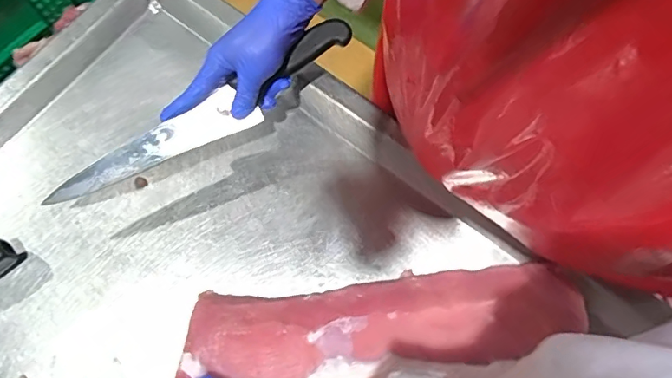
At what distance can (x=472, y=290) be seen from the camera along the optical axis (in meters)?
0.497

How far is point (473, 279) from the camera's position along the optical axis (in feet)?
1.674

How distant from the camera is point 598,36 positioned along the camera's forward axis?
209 mm

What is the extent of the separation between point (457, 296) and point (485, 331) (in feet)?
0.144

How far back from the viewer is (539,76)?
0.248 metres

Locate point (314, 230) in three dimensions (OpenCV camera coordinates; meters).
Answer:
(-0.024, 0.047, 0.548)

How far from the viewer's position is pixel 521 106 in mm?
270

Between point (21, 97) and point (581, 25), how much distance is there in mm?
603

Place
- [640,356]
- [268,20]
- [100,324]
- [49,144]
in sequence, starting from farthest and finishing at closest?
[49,144] → [100,324] → [268,20] → [640,356]

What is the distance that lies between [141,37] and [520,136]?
0.518 m

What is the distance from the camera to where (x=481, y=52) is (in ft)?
0.899

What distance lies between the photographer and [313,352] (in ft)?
1.496

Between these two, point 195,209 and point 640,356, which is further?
point 195,209

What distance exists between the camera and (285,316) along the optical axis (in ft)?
1.570

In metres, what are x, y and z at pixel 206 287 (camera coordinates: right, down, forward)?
(-0.142, 0.108, 0.533)

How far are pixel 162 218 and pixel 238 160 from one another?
108 mm

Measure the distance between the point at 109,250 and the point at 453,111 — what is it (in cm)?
41.5

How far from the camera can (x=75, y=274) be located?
537 mm

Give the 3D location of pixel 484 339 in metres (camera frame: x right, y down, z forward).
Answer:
(0.142, 0.144, 0.462)

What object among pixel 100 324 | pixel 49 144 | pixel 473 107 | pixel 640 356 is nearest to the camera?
pixel 640 356

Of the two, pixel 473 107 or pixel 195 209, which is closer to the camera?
pixel 473 107

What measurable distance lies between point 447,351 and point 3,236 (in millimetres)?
495

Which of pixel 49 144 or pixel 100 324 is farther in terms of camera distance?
pixel 49 144
